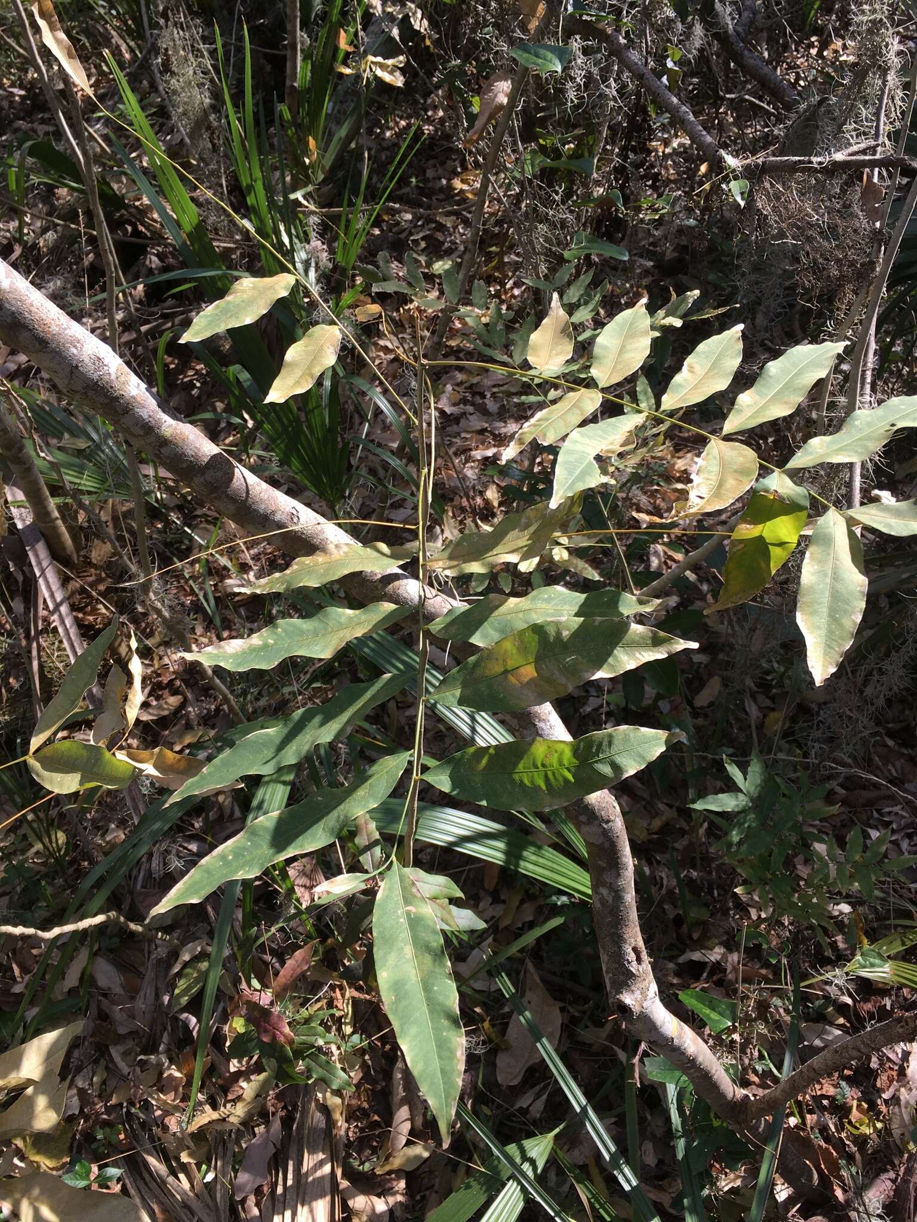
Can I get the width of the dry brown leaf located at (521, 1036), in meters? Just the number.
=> 0.041
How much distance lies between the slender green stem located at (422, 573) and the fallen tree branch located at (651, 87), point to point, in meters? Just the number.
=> 0.577
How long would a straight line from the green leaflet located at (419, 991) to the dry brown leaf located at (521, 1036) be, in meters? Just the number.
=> 0.519
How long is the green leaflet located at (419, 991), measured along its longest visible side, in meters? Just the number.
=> 0.097
